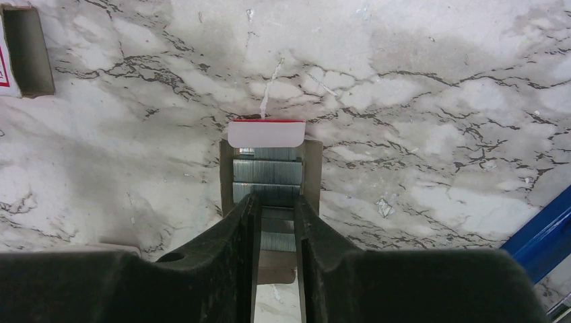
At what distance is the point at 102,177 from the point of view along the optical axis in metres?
0.160

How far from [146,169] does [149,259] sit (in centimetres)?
6.1

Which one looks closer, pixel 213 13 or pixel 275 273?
pixel 213 13

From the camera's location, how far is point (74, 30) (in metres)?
0.133

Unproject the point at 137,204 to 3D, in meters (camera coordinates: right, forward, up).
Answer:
(-0.085, 0.165, -0.024)

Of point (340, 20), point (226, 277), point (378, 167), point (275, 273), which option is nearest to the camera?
point (226, 277)

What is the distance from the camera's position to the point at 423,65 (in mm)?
131

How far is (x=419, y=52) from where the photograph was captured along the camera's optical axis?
0.129 metres

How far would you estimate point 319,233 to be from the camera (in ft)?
0.298

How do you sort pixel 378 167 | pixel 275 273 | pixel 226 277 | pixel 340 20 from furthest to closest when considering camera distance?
pixel 275 273
pixel 378 167
pixel 340 20
pixel 226 277

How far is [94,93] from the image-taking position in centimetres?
14.3

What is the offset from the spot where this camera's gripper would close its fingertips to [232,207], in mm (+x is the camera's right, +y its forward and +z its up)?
(-24, 8, -5)

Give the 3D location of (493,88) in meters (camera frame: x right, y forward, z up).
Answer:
(0.095, 0.133, 0.034)

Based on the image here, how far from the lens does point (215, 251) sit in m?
0.076

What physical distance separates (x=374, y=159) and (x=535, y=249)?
0.098 meters

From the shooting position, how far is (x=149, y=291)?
0.038 metres

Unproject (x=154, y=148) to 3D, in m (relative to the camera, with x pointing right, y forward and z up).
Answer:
(-0.069, 0.152, 0.008)

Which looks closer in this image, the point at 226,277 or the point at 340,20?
the point at 226,277

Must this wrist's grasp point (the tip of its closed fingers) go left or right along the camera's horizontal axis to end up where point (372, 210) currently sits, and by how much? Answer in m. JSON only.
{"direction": "right", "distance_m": 0.052}

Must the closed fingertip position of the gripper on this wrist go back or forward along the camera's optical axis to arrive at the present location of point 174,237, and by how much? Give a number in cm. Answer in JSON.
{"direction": "forward", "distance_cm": 2.3}

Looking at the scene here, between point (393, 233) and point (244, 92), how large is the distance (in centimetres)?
11.2

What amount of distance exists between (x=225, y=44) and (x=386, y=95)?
0.255 feet

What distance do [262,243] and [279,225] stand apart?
0.053ft

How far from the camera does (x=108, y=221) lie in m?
0.170

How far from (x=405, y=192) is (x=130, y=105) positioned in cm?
14.7

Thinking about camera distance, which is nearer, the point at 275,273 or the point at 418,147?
the point at 418,147

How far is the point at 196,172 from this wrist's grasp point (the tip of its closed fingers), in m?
0.046
